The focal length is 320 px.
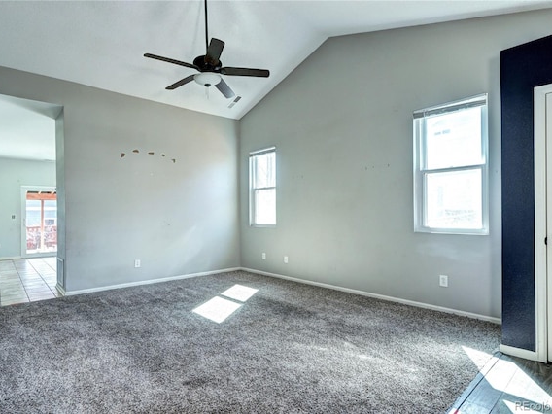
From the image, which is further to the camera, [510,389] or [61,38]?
[61,38]

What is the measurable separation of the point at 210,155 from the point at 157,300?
2.81 metres

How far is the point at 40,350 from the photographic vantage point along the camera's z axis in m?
2.63

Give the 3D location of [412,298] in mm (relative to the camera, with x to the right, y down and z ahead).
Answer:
(1609, 1085, 3866)

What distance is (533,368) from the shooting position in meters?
2.35

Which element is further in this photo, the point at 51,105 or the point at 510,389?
the point at 51,105

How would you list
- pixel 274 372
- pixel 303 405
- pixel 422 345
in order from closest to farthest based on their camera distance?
1. pixel 303 405
2. pixel 274 372
3. pixel 422 345

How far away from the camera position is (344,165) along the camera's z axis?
453 cm

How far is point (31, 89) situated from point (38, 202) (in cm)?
588

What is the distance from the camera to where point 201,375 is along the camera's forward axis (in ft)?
7.27

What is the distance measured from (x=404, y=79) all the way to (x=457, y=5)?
34.4 inches

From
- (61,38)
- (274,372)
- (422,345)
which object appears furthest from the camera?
(61,38)

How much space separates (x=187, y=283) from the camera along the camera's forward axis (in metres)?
5.07

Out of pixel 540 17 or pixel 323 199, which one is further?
pixel 323 199

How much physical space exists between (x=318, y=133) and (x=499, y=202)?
8.22 feet

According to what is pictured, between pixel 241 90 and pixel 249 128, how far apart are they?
2.79 feet

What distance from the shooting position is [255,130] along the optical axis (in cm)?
598

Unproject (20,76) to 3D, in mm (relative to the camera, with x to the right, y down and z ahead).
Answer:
(-3263, -1671, 4030)

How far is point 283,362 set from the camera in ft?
7.99

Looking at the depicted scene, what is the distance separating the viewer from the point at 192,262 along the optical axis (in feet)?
18.5

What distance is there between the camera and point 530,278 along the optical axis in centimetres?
253

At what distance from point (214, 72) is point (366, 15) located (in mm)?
1884

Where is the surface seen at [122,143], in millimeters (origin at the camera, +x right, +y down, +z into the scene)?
(-2350, -976, 4883)
